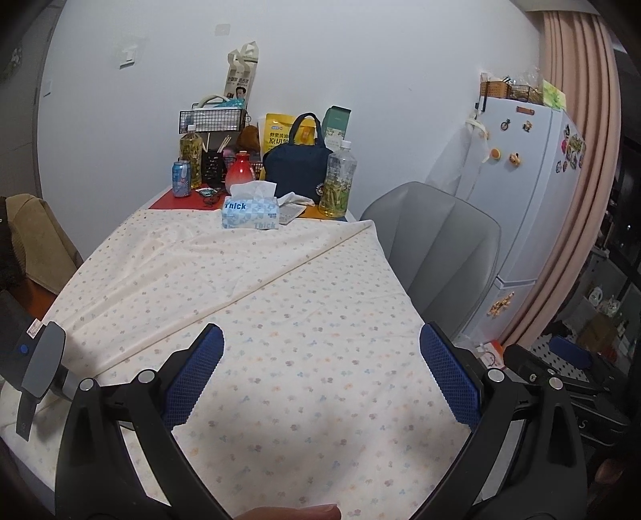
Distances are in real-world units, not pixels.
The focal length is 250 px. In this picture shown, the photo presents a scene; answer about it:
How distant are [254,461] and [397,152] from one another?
1233 millimetres

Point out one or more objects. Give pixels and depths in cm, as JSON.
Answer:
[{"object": "soft cream tablecloth", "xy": [281, 320], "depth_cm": 35.2}, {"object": "navy fabric bag", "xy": [299, 168], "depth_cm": 72.5}, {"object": "blue-and-white tissue pack", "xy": [250, 210], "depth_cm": 54.4}, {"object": "glossy red vase", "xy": [239, 176], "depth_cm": 70.2}, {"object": "blue drink can", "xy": [181, 179], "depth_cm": 65.7}]

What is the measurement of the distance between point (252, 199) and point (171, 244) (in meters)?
0.222

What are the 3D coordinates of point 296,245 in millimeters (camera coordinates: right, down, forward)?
(-51, -24, 527)

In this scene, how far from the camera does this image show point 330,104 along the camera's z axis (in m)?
0.924

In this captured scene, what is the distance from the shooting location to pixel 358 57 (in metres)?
0.812

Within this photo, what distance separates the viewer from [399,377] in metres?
0.292

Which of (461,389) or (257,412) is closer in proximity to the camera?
(461,389)

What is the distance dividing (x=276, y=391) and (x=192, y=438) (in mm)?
115

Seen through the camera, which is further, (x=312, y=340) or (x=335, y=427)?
(x=312, y=340)

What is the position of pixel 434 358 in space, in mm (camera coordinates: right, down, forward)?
(50, 45, 93)

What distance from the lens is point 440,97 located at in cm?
93.9

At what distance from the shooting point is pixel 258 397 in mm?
241

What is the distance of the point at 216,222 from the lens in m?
0.559

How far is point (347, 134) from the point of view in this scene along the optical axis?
100.9 centimetres

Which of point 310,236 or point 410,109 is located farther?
point 410,109

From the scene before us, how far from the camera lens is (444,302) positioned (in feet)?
2.092

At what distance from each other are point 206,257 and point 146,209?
1.166 ft
